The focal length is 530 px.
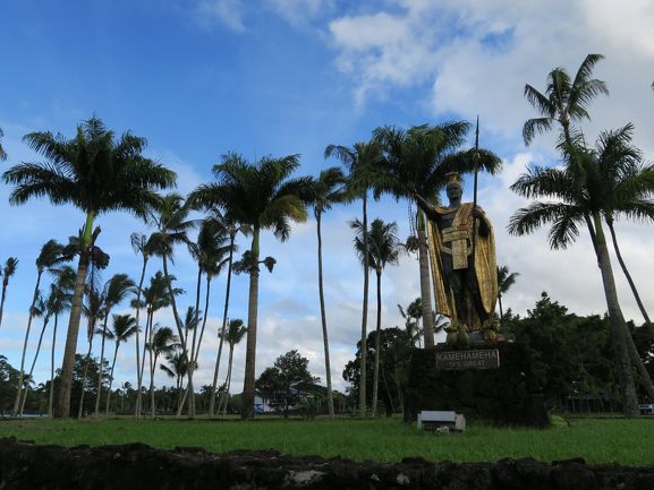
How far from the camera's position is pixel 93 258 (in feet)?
60.7

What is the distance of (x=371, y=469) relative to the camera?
3.74 meters

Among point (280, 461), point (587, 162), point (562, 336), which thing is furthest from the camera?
point (562, 336)

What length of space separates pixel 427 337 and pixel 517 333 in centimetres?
1780

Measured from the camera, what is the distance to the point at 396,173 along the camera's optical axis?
1950cm

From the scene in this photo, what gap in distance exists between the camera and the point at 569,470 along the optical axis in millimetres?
3268

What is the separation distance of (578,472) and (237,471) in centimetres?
234

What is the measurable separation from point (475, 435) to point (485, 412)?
192cm

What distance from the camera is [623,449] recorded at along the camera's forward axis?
5.40 meters

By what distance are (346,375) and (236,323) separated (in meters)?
14.2

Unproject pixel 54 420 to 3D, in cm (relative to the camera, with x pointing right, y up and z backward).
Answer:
(-693, -447, -1365)

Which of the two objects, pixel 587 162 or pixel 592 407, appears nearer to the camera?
pixel 587 162

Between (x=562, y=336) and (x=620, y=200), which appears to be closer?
(x=620, y=200)

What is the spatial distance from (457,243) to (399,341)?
121 ft

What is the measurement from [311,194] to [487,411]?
1353 centimetres

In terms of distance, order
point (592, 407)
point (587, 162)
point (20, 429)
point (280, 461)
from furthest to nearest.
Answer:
1. point (592, 407)
2. point (587, 162)
3. point (20, 429)
4. point (280, 461)

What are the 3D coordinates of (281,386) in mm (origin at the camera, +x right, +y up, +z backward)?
(-4622, -14438, -54475)

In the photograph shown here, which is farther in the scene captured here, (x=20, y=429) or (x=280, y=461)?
(x=20, y=429)

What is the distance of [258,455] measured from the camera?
459cm

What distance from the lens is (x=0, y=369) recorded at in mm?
65235

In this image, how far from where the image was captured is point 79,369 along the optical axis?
66920 mm

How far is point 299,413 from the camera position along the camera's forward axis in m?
50.9

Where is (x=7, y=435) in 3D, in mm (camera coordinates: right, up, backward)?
(-5233, -3117, -8782)
